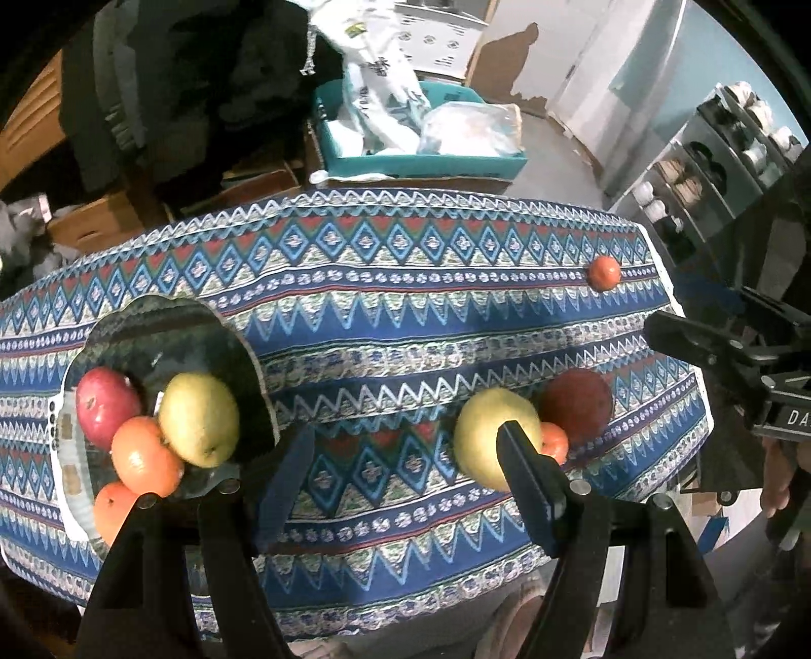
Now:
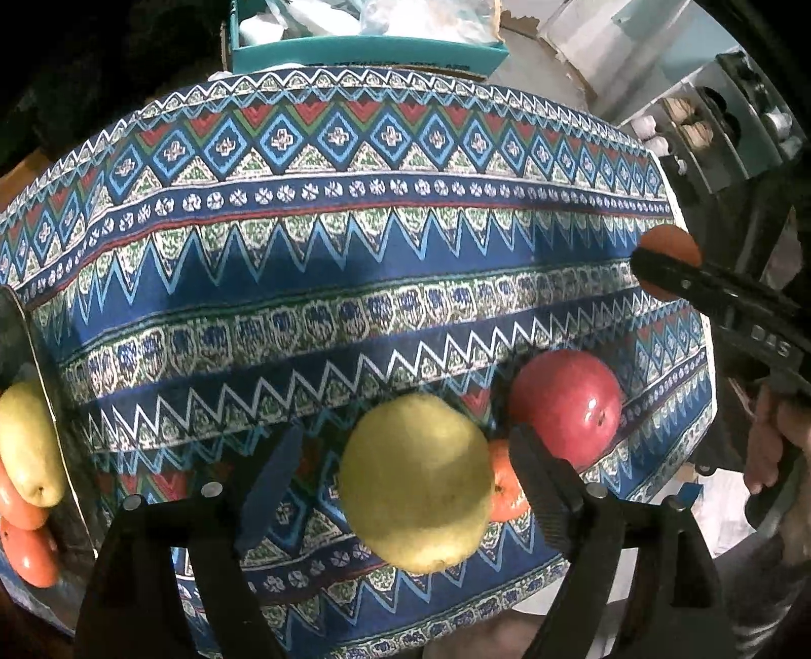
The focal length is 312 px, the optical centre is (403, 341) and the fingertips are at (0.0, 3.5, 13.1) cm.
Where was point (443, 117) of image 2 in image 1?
[492, 229]
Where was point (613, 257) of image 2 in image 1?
[608, 314]
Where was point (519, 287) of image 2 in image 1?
[544, 338]
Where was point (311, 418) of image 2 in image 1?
[432, 409]
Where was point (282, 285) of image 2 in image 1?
[412, 332]
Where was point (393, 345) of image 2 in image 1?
[475, 370]
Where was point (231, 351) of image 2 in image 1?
[387, 366]
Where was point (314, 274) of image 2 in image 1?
[429, 327]
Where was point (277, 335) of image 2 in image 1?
[412, 360]
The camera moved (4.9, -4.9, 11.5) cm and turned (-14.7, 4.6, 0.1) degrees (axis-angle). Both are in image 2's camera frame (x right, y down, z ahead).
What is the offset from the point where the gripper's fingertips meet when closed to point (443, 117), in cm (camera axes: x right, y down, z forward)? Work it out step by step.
Match in image 1: (492, 229)
Lens distortion: too large to triangulate
Depth by eye ≈ 18.6 cm
Right of the camera ≈ 2.9 cm
Down from the camera ≈ -16.6 cm
Offset = (right, down, depth) - fingertips = (2.9, -16.6, 18.6) - (0.0, 3.5, 13.1) = (2.9, -20.1, 5.5) cm
Between the fingers? no
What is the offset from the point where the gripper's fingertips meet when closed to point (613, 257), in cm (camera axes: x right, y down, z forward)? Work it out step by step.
Match in image 1: (608, 314)
Lens distortion: too large to triangulate
Depth by eye ≈ 24.6 cm
Right of the camera ≈ 20.5 cm
Down from the camera ≈ -8.3 cm
Offset = (right, down, depth) - fingertips = (20.5, -8.3, 24.6) - (0.0, 3.5, 13.1) = (20.5, -11.8, 11.5) cm
Between the fingers? no
